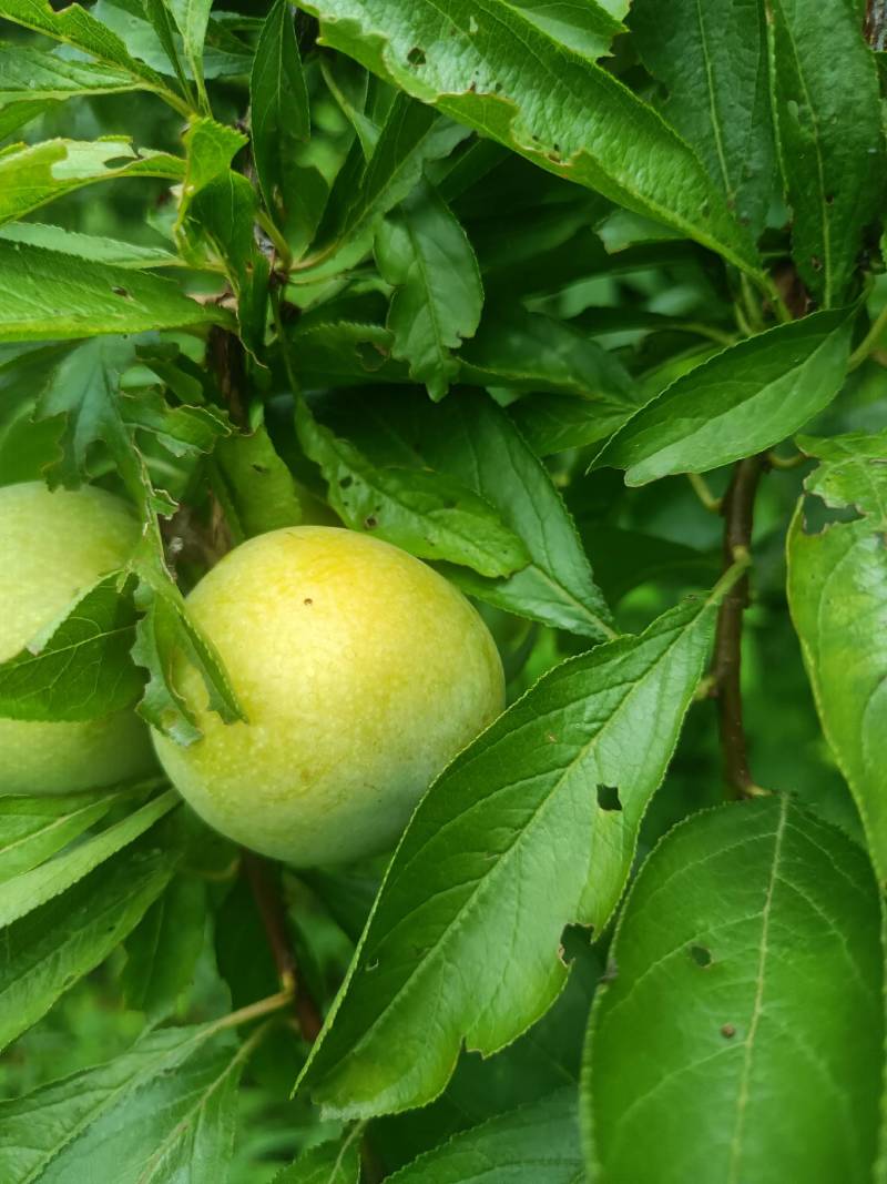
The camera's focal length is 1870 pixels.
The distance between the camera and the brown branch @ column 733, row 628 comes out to 0.293 metres.
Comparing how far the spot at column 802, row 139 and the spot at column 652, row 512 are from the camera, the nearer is the spot at column 802, row 139.
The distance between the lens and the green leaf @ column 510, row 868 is 0.260 metres.
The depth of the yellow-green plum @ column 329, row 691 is 0.263 metres.
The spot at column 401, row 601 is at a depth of 0.272 metres.
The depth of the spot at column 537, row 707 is 0.266 metres.
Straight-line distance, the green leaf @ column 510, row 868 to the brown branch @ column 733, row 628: 0.059 metres.
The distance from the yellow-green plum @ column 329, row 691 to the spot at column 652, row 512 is 0.143 metres.
